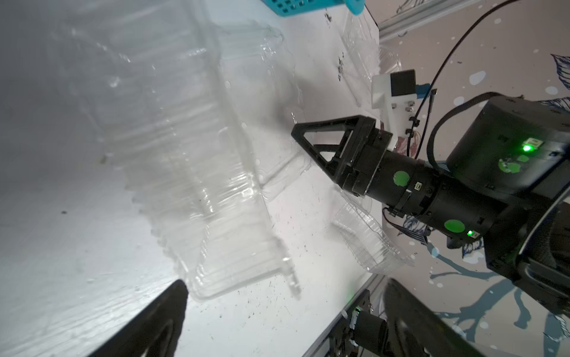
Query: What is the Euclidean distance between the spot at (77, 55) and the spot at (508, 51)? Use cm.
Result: 80.6 cm
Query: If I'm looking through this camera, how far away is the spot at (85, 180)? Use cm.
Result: 13.6 cm
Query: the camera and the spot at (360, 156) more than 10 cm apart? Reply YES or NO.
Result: YES
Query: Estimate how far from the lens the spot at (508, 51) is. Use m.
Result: 0.491 m
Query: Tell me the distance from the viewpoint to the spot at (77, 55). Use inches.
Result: 5.3 in
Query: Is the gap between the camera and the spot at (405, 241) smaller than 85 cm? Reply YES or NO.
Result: YES
